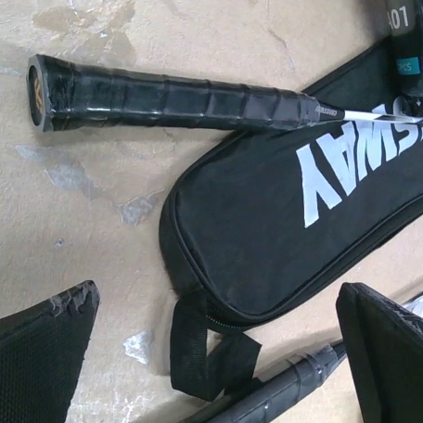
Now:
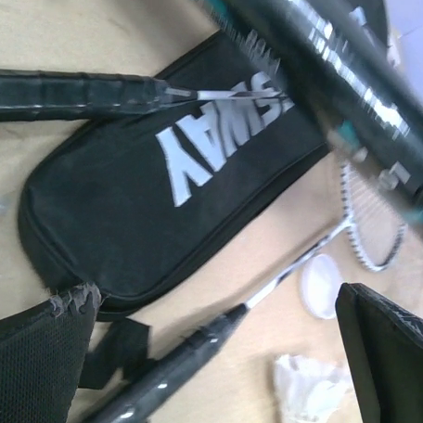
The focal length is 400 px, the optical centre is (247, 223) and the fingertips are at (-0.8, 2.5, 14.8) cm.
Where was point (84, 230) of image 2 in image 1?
[219, 240]
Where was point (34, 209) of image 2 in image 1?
[179, 212]
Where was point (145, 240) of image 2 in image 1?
[272, 258]
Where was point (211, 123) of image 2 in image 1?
[348, 144]
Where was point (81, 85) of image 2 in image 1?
[241, 97]
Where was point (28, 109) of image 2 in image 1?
[192, 117]
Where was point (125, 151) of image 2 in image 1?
[266, 164]
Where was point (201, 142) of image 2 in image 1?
[337, 163]
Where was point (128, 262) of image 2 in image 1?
[255, 278]
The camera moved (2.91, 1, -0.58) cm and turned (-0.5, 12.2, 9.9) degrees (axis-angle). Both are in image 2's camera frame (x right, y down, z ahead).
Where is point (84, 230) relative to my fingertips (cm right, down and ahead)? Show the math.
Match in image 1: (219, 240)
Lens distortion: small
Without the rotation = (219, 240) rotated by (0.5, -12.2, -9.9) degrees = (134, 249)
Disparity in x = 134 − 84 = 50 px
Pixels from centre = 134 − 247 = -113 px
Depth = (focal length × move right − pixels from centre × move ahead) ÷ disparity = (400 × 2.91 − (-113) × (-0.58)) ÷ 50 = (1164 − 65.54) ÷ 50 = 1098.46 ÷ 50 = 22.0 cm
Right of the camera = (x − centre x) × depth ÷ focal length = (84 − 247) × 22.0 ÷ 400 = -9.0 cm
Down from the camera = (y − centre y) × depth ÷ focal length = (230 − 223) × 22.0 ÷ 400 = 0.4 cm
From the fingertips = (right, down, depth) − fingertips = (-9.0, 0.4, 22.0) − (-0.8, 2.5, 14.8) = (-8.2, -2.1, 7.2) cm
Between the fingers? no
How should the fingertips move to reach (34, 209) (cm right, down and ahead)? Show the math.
Match in image 1: (179, 212)
Lens distortion: small
Without the rotation = (179, 212) rotated by (0.5, -12.2, -9.9) degrees = (86, 228)
Disparity in x = 86 − 34 = 52 px
Pixels from centre = 86 − 247 = -161 px
Depth = (focal length × move right − pixels from centre × move ahead) ÷ disparity = (400 × 2.91 − (-161) × (-0.58)) ÷ 52 = (1164 − 93.38) ÷ 52 = 1070.62 ÷ 52 = 20.6 cm
Right of the camera = (x − centre x) × depth ÷ focal length = (34 − 247) × 20.6 ÷ 400 = -11.0 cm
Down from the camera = (y − centre y) × depth ÷ focal length = (209 − 223) × 20.6 ÷ 400 = -0.7 cm
From the fingertips = (right, down, depth) − fingertips = (-11.0, -0.7, 20.6) − (-0.8, 2.5, 14.8) = (-10.2, -3.2, 5.8) cm
Between the fingers? no
